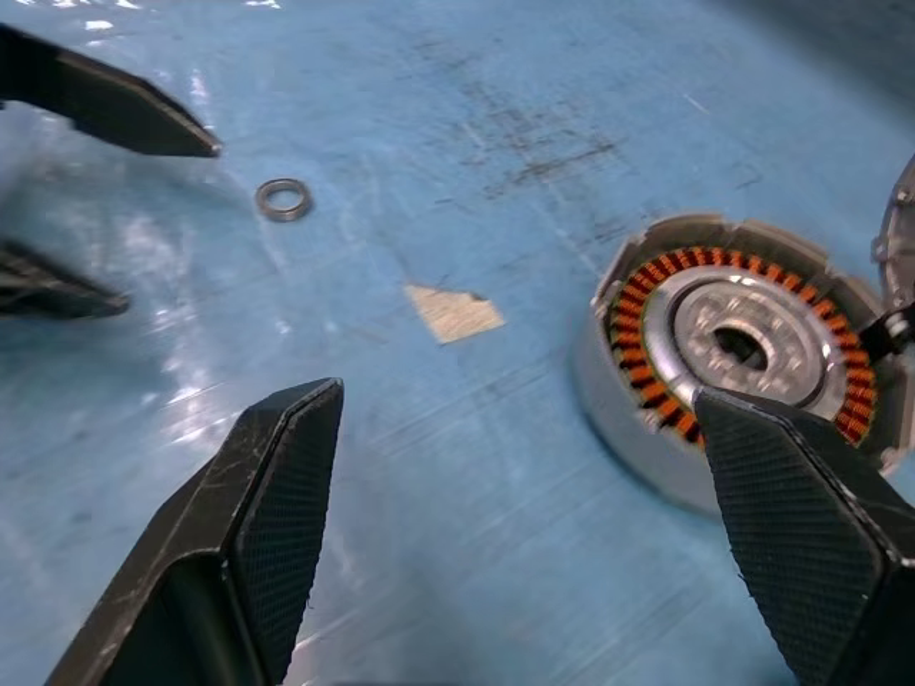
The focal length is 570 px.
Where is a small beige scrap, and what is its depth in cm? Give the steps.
Pixel: (452, 315)
Edges: (419, 313), (502, 325)
Apparent size = sqrt((502 - 419)^2 + (325 - 313)^2) = 84 px
Real size ≈ 2.9 cm
Distance from the camera = focal length * real size / apparent size = 570 * 2.9 / 84 = 19.7 cm
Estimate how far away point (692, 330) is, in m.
0.164
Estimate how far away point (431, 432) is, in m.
0.171
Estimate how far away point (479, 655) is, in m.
0.139
